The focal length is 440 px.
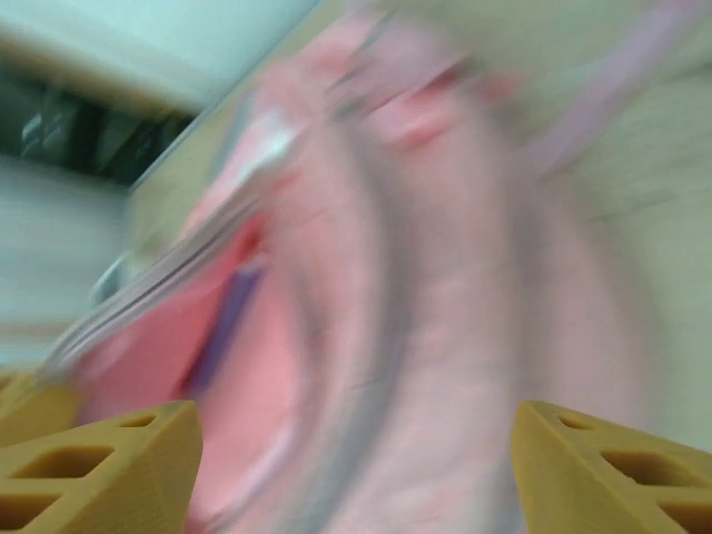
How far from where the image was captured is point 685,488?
0.060 metres

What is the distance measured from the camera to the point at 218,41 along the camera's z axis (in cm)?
55.5

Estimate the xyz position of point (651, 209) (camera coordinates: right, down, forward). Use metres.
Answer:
(0.162, -0.031, 0.239)

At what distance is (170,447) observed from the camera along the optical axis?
3.19 inches

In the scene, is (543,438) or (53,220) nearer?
(543,438)

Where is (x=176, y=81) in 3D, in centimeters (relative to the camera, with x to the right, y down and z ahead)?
(-25.8, -26.0, 61.0)

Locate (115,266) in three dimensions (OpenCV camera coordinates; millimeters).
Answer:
(-362, 1, 643)

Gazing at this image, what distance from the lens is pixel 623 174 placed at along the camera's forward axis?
9.86 inches

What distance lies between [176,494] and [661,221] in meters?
0.261

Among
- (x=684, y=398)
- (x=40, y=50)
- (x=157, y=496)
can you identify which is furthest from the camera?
(x=40, y=50)

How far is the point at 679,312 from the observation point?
8.87 inches

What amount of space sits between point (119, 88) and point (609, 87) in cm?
61.6

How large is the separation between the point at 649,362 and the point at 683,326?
2.5cm

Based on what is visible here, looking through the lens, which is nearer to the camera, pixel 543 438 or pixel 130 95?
pixel 543 438

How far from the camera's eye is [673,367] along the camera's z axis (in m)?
0.224

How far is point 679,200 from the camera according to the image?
0.758ft

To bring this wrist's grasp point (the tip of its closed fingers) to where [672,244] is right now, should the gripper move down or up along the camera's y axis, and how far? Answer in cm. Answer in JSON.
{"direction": "up", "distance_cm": 4.7}

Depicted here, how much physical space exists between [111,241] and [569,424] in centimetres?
82.9

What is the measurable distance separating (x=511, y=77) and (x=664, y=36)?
0.295 ft

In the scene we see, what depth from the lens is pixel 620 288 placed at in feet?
0.803

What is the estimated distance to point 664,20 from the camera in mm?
246

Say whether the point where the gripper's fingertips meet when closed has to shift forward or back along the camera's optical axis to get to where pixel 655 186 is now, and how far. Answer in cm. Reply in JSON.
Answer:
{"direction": "forward", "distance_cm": 14.5}

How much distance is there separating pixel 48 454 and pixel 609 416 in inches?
10.26

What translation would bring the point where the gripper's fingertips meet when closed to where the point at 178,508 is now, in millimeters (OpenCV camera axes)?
(-37, 13, -8)

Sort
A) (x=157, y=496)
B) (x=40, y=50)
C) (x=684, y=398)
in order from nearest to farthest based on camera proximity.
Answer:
(x=157, y=496), (x=684, y=398), (x=40, y=50)

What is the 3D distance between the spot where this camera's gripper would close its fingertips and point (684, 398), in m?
0.210

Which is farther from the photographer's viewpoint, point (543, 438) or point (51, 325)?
point (51, 325)
